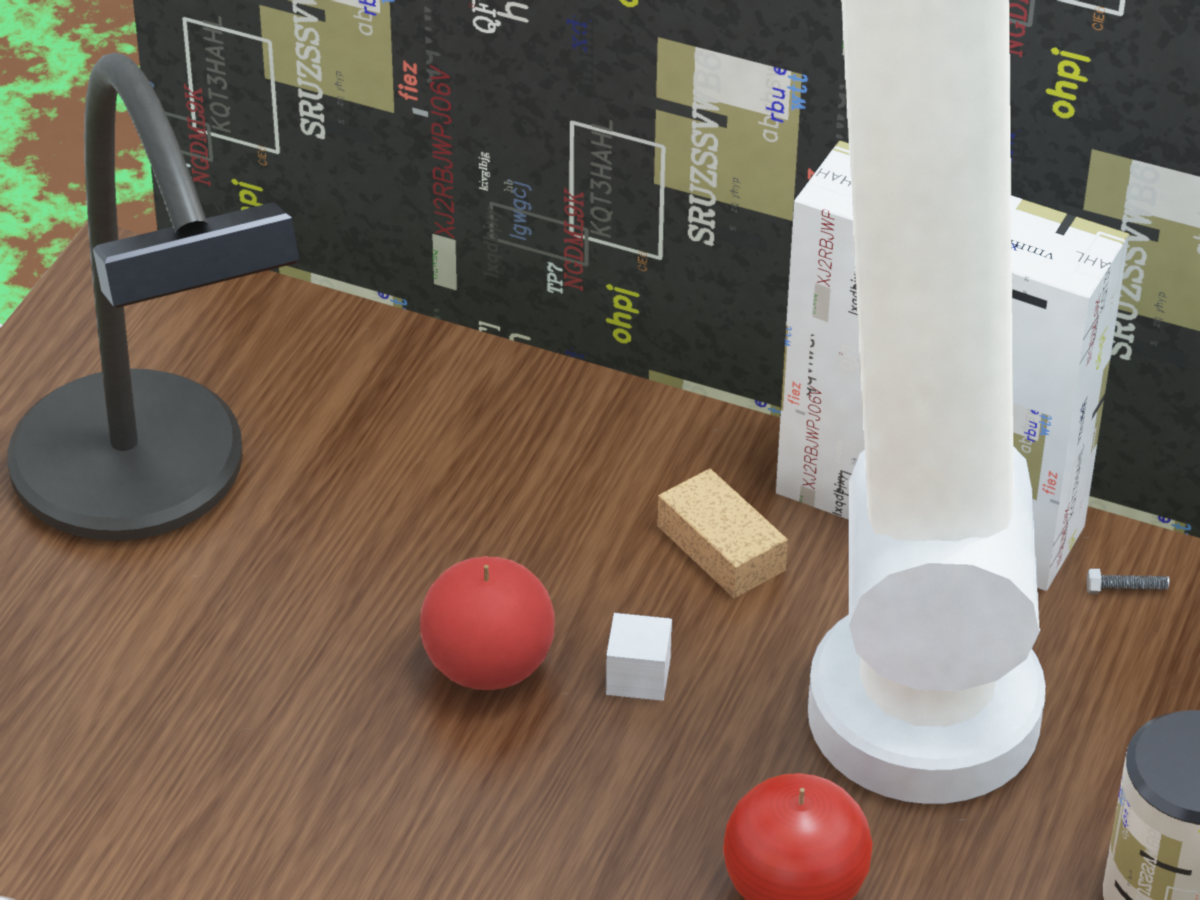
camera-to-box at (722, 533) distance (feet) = 6.2
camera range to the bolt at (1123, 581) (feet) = 6.2
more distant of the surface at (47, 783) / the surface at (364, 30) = surface at (364, 30)
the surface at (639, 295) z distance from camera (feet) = 6.9
